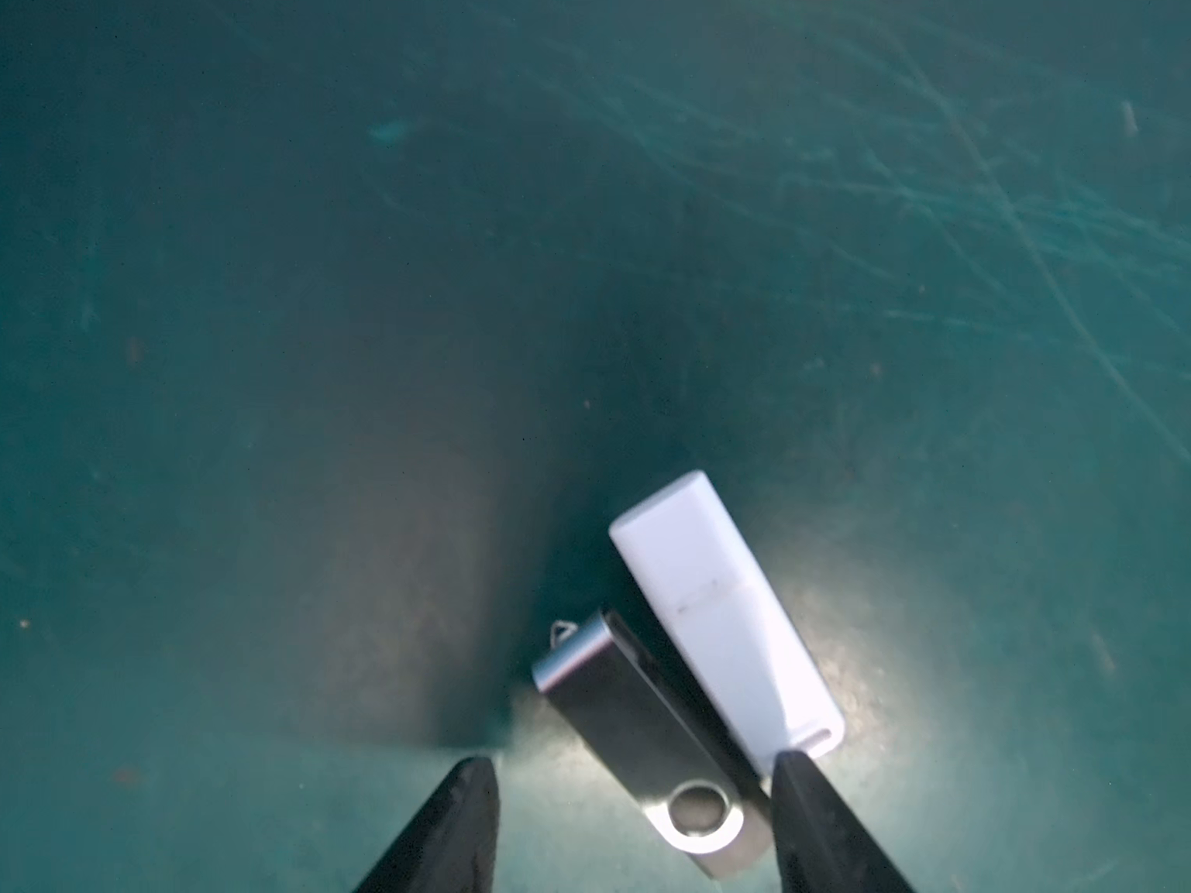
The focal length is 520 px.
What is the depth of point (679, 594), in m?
0.092
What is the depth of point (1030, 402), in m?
0.092
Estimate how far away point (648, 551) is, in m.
0.091
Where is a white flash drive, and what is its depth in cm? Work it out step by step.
Pixel: (679, 542)
Opposite edges: (683, 656), (778, 600)
Span in the image = √((778 - 683)² + (656 - 600)²) = 110 px
Physical span ≈ 1.9 cm
Depth = focal length · physical span / span in the image = 520 · 1.9 / 110 = 9.0 cm
